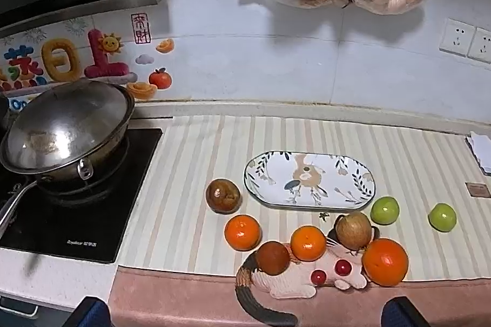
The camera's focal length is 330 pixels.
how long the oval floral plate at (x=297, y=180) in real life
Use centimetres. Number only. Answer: 28.2
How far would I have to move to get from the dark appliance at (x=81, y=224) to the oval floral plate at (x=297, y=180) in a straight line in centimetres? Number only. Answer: 47.1
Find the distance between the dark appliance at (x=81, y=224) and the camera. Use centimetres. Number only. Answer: 63.6
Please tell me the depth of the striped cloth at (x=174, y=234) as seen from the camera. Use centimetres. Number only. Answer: 62.7
